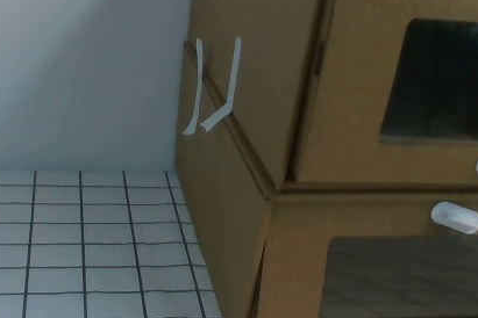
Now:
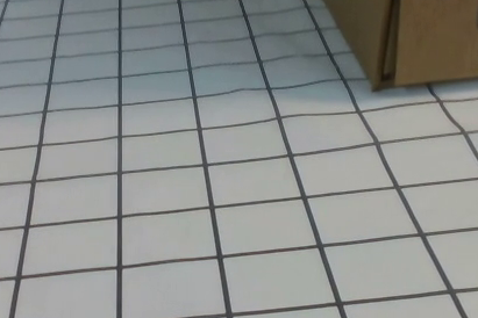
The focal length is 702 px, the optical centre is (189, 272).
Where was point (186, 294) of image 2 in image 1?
out of view
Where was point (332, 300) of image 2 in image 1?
out of view
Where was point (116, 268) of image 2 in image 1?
out of view
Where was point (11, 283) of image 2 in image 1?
out of view
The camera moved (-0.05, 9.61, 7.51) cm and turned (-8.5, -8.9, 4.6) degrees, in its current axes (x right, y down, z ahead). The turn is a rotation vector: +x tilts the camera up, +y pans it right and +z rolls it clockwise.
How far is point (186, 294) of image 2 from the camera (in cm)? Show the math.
In image 1: out of view, so can't triangulate
Depth by eye ≈ 12.3 cm
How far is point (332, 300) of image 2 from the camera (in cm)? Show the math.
In image 1: out of view, so can't triangulate
Depth by eye ≈ 12.0 cm
